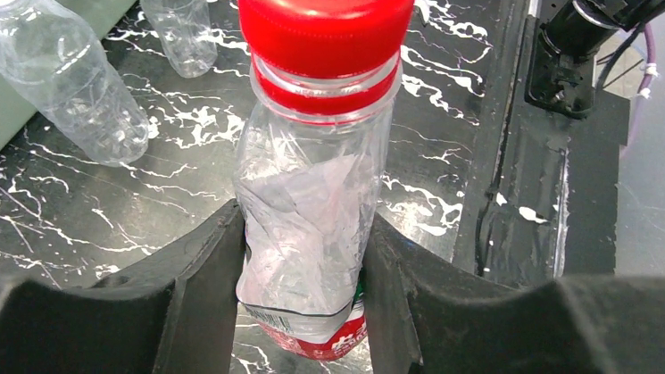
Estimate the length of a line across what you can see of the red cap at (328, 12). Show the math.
Real span ≈ 2.9 cm
Opposite edges: (239, 12), (411, 12)
Span in pixels = 411 - 239 = 172 px
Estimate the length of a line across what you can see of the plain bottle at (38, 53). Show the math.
Real span ≈ 5.9 cm
Opposite edges: (9, 83), (77, 15)
Span in pixels = sqrt((77 - 9)^2 + (83 - 15)^2) = 96 px
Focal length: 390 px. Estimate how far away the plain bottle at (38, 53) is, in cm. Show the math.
Depth = focal length * real span / span in pixels = 390 * 5.9 / 96 = 24.0 cm
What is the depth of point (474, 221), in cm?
37.5
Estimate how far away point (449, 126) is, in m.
0.411
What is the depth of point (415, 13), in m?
0.468
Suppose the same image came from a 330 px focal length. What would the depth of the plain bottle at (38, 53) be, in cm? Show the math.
Depth = focal length * real span / span in pixels = 330 * 5.9 / 96 = 20.3 cm
